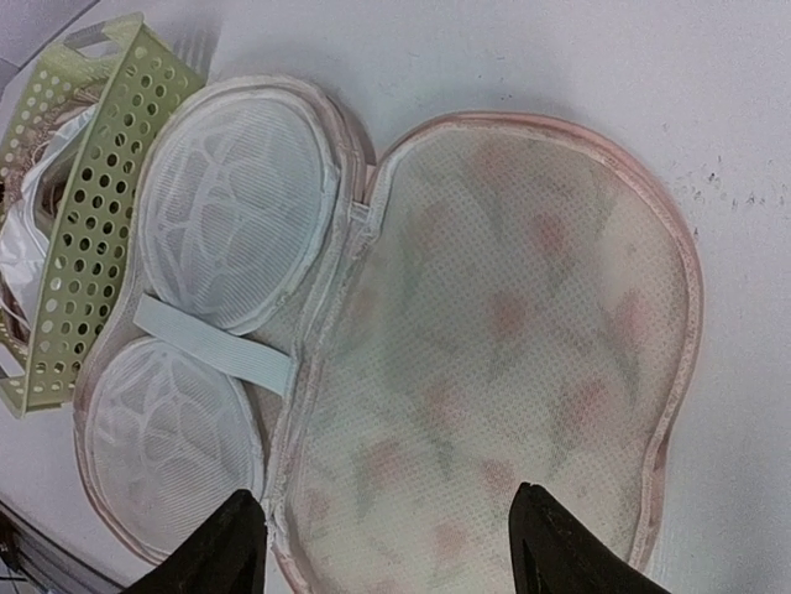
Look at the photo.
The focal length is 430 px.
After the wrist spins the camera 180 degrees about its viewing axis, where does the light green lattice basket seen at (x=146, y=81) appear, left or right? right
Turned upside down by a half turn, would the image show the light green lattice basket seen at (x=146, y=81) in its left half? no
